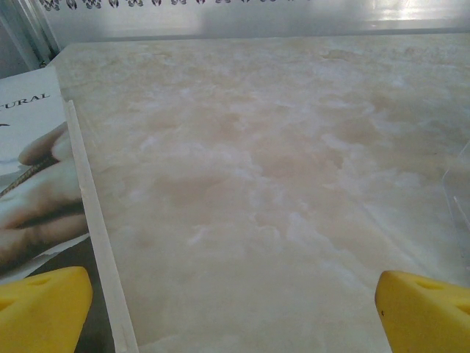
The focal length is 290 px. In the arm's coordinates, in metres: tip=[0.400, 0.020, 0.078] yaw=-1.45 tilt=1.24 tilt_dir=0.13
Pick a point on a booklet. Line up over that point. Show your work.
Booklet: pixel (37, 184)
Spot straight below the gripper: (234, 344)
Gap right in the image ≈ -0.113 m
Gap up in the image ≈ 0.071 m
Image right, in the arm's axes = (cos(yaw), sin(yaw)) = (cos(-1.45), sin(-1.45)) = (0.121, -0.993)
Image up, in the arm's axes = (-sin(yaw), cos(yaw)) = (0.993, 0.121)
Move = gap right · image right + gap up · image up = -0.113 · (0.121, -0.993) + 0.071 · (0.993, 0.121) = (0.057, 0.121) m
Goal = tip + move = (0.400, 0.020) + (0.057, 0.121) = (0.457, 0.141) m
Distance to move = √(0.057² + 0.121²) = 0.134 m
Lined up before the move (within 0.02 m)? 0.134 ≥ 0.02, so no
